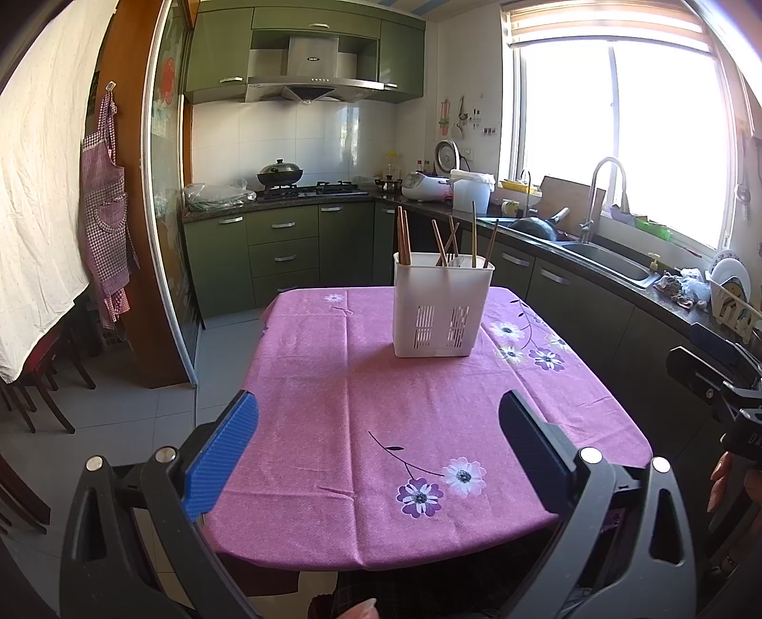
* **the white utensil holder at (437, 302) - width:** 5.5 in
